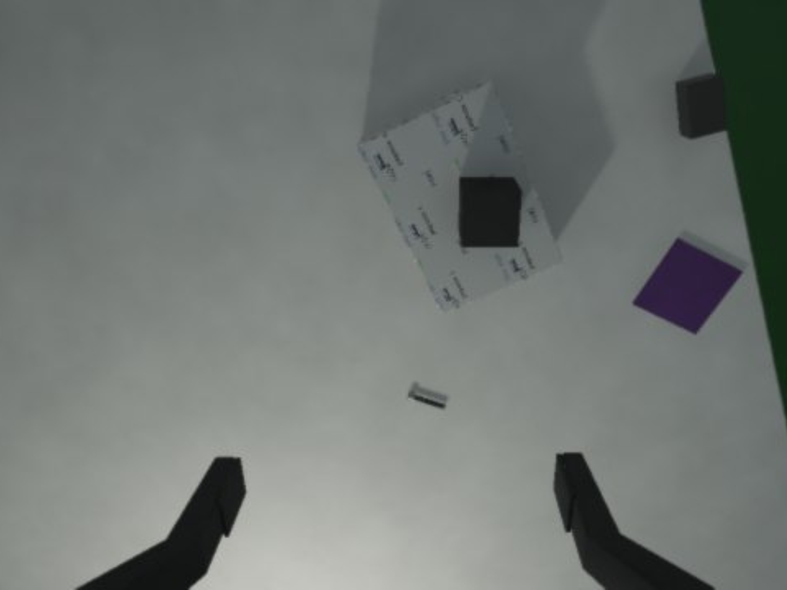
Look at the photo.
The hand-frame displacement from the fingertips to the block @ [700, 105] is 21.6 centimetres right, 6.2 centimetres up and 33.6 centimetres forward.
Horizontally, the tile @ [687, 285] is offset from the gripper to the right.
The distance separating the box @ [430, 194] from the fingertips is 31.9 centimetres.
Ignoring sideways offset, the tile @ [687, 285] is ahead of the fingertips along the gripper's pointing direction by 35.9 centimetres.
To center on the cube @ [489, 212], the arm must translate right.
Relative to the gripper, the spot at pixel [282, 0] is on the left.
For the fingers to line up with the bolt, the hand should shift 0.5 centimetres right.
